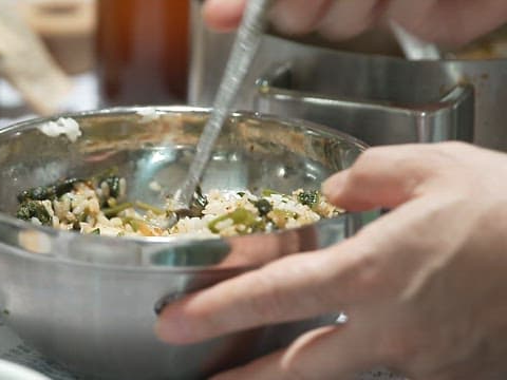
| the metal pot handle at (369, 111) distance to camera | 63.9cm |
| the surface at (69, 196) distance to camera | 60.9cm |
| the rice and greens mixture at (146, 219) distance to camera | 61.4cm |
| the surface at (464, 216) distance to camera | 49.2cm |
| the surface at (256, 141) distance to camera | 62.5cm |
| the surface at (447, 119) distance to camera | 63.1cm |
